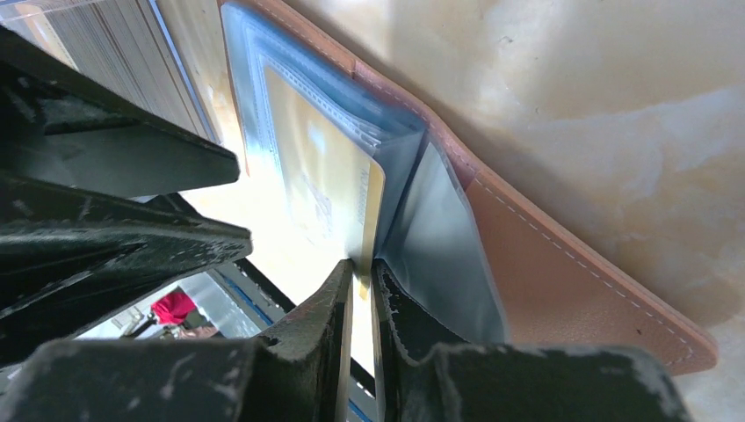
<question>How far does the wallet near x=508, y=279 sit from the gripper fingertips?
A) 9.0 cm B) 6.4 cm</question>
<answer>B) 6.4 cm</answer>
